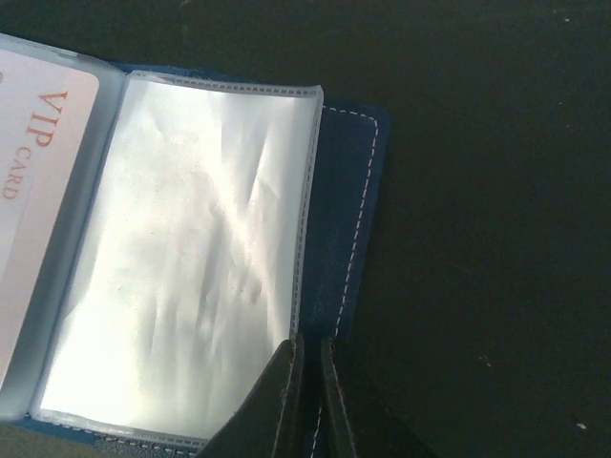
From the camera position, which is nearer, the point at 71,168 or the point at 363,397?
the point at 363,397

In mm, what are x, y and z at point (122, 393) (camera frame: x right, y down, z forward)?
(-47, 43, 96)

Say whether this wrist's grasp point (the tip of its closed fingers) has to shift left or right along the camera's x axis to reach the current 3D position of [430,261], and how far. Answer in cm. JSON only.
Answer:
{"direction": "right", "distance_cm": 3.5}

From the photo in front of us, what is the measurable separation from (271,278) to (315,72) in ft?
0.22

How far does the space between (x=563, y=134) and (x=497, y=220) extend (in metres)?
0.04

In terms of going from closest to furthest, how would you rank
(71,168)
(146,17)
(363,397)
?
(363,397) → (71,168) → (146,17)

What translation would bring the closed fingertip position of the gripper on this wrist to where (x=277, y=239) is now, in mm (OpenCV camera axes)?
(-9, -31, 3)

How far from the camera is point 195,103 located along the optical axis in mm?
102

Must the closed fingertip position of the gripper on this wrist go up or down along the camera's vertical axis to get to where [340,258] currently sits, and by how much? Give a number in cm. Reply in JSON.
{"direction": "up", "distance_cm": 2.5}

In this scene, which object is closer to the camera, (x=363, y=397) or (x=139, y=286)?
(x=363, y=397)

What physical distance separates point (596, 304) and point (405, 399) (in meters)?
0.06

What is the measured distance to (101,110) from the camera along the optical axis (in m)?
0.10

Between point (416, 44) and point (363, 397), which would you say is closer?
point (363, 397)

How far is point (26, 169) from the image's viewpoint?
9.5cm

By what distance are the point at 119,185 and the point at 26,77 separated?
0.04m

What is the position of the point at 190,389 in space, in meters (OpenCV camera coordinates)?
(-0.029, 0.041, 0.096)

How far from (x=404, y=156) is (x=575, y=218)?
5.6 centimetres

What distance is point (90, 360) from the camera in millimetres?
97

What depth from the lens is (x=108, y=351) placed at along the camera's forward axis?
0.318ft

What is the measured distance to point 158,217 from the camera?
10.0cm

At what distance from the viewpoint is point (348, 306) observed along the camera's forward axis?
104mm

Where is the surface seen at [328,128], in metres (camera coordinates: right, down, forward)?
(0.008, -0.030, 0.110)

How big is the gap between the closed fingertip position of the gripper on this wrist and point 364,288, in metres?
0.03

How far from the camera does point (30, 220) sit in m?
0.09

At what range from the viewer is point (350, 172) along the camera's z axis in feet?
0.35

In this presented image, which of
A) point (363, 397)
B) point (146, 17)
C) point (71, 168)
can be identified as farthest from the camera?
point (146, 17)

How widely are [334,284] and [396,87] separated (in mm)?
66
